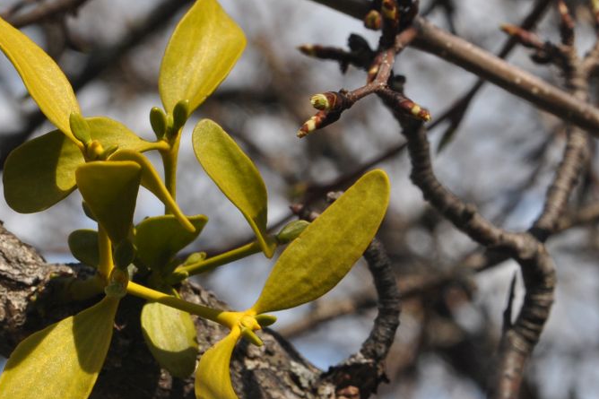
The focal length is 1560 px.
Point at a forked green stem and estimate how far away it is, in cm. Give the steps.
Pixel: (185, 305)
Opposite edges: (128, 288), (237, 321)
Size in the image = √((237 - 128)² + (321 - 288)²) = 114 px
True size ≈ 2.5 cm
Distance = focal length · true size / size in the image = 1560 · 2.5 / 114 = 34.2 cm
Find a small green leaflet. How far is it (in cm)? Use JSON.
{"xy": [43, 387], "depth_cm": 32.2}
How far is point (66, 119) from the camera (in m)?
0.326
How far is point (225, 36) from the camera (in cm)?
34.9
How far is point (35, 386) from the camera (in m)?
0.321
